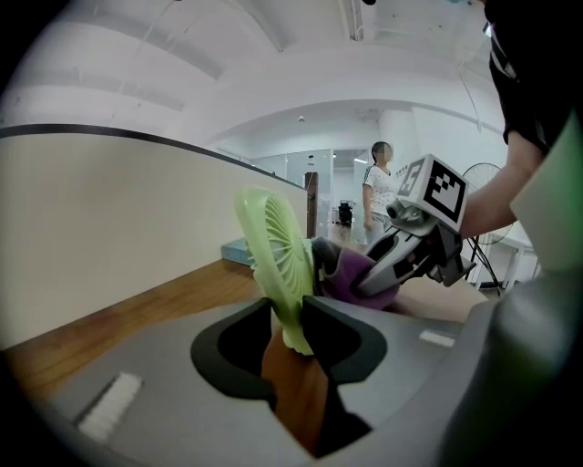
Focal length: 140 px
The distance from the camera to the book @ (232,251) comes out to 31.3 cm.
The distance from the camera to point (168,249) comes out to 20.7 cm.
The distance from the camera to point (300,330) comes out to 10.6 cm.
The distance from the camera to point (227,313) comes out to 7.4 cm.
The distance from the camera to point (320,160) comes out to 340.5 cm.
The distance from the camera to point (302,273) comes out to 12.8 cm.
From the lens, point (322,185) is about 356.9 cm away.
Measured from the camera, point (168,296) is 16.9 cm away.
